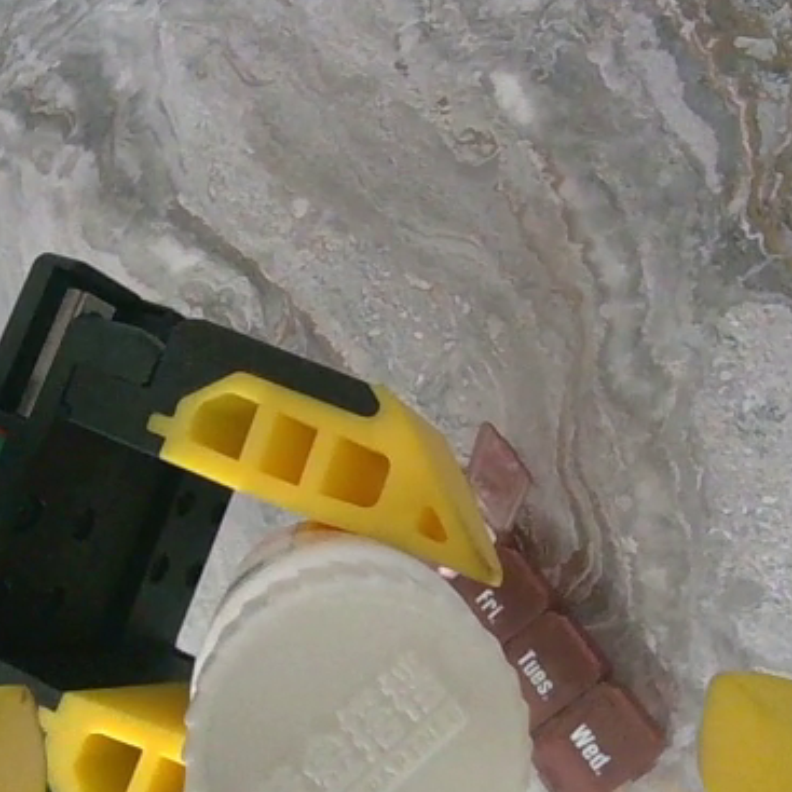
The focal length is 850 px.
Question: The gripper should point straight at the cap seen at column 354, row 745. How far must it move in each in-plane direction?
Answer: Adjust 0.002 metres left and 0.005 metres down.

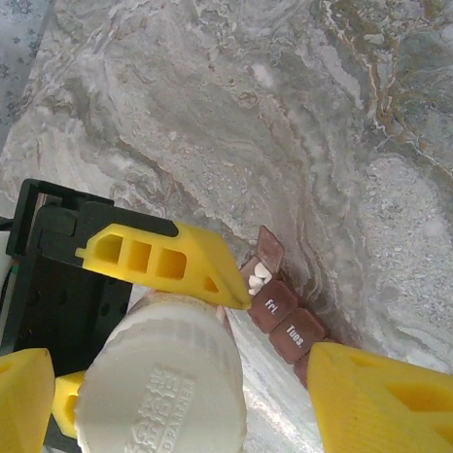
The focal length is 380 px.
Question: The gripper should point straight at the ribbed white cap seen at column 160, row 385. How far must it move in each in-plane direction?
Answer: Adjust 0.005 metres left and 0.001 metres down.

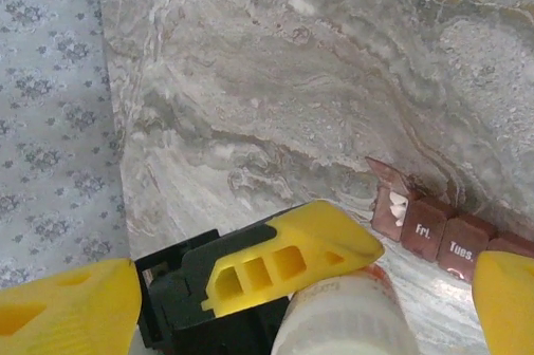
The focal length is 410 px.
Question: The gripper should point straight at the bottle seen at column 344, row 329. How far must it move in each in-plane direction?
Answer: Adjust 0.009 metres right and 0.016 metres down.

